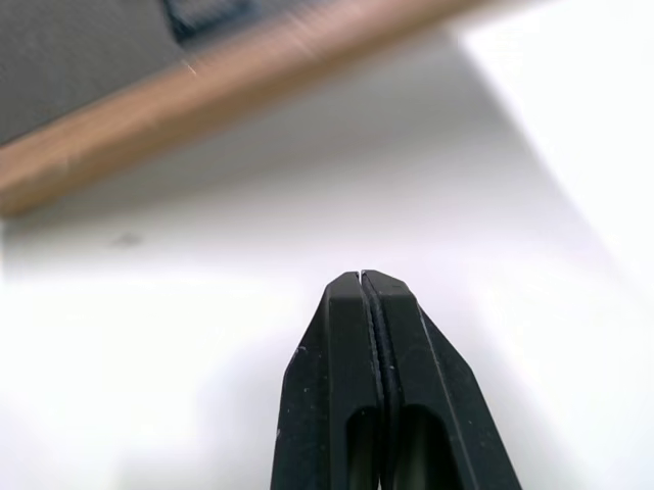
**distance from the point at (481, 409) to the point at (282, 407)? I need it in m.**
That's roughly 0.030 m.

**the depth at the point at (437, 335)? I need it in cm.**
Its depth is about 7.2 cm.

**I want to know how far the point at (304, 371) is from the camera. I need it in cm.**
Roughly 6.6 cm.

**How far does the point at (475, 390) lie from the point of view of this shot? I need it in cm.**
6.3 cm or so.

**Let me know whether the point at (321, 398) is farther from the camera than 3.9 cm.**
Yes

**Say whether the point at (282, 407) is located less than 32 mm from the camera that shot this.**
No

